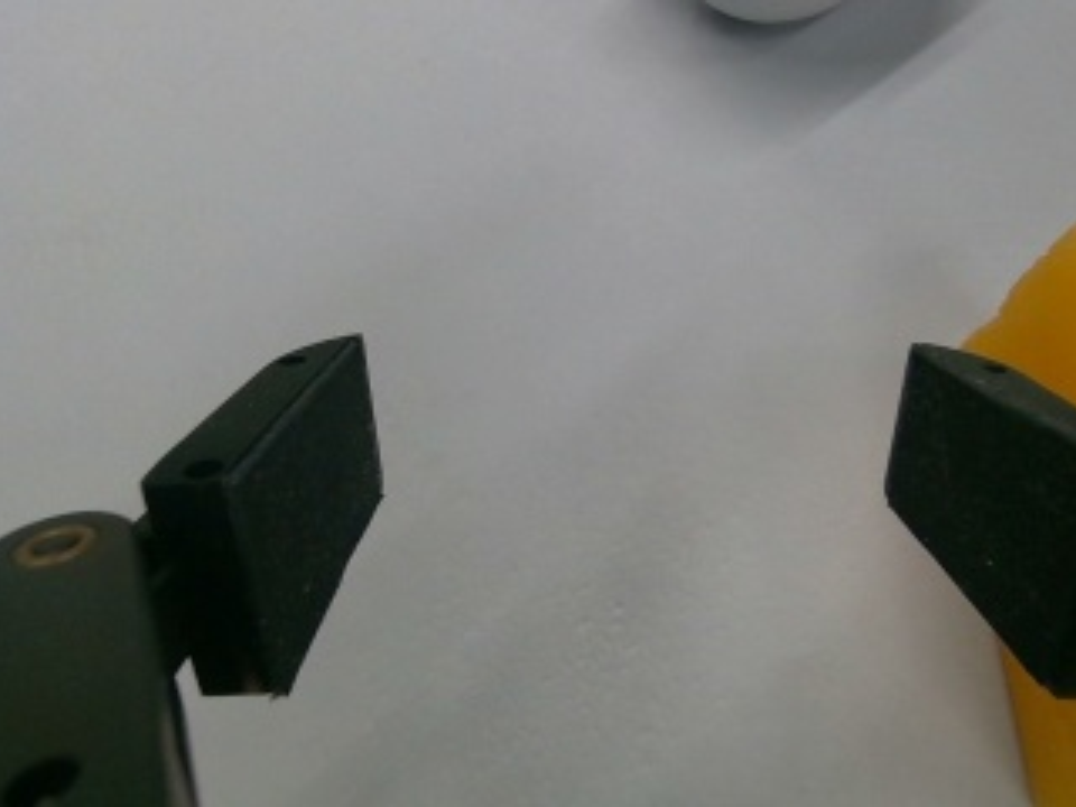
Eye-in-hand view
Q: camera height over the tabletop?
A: Around 17.4 cm
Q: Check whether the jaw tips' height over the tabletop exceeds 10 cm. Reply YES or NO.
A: NO
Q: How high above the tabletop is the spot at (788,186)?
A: Around 0.0 cm
